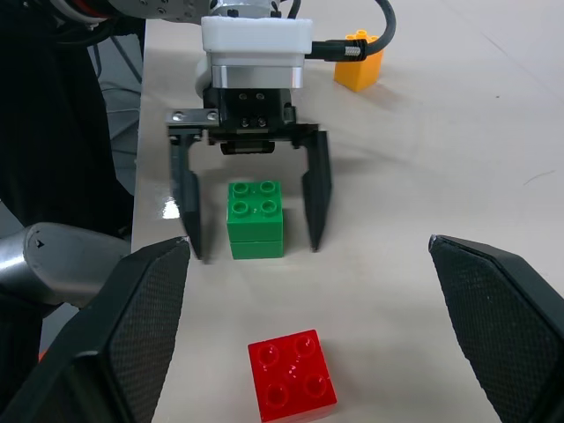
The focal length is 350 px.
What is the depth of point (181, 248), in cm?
9.3
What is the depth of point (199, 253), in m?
0.209
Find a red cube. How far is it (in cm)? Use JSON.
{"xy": [292, 376], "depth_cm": 13.6}
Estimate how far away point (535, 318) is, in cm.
6.2
